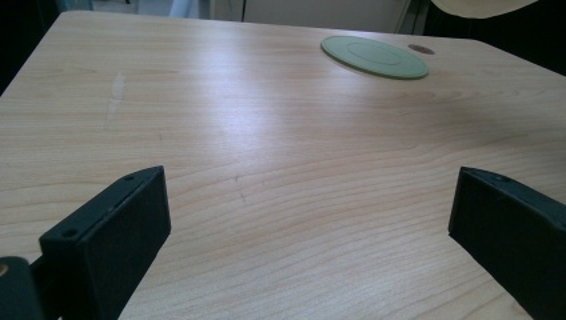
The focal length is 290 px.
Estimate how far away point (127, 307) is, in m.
0.12
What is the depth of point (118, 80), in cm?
25.5
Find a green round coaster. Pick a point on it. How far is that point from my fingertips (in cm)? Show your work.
Where the fingertips would meet: at (307, 179), depth ≈ 11.4 cm
Green round coaster: at (366, 55), depth ≈ 41.5 cm
Ahead = object depth - fingertip depth = 41.5 - 11.4 = 30.1 cm
Right of the fingertips ≈ 11.0 cm
Down from the fingertips ≈ -15.8 cm
Distance = sqrt(ahead^2 + right^2 + down^2) = sqrt(30.1^2 + 11.0^2 + (-15.8)^2) = 35.7 cm
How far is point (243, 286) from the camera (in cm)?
13.2
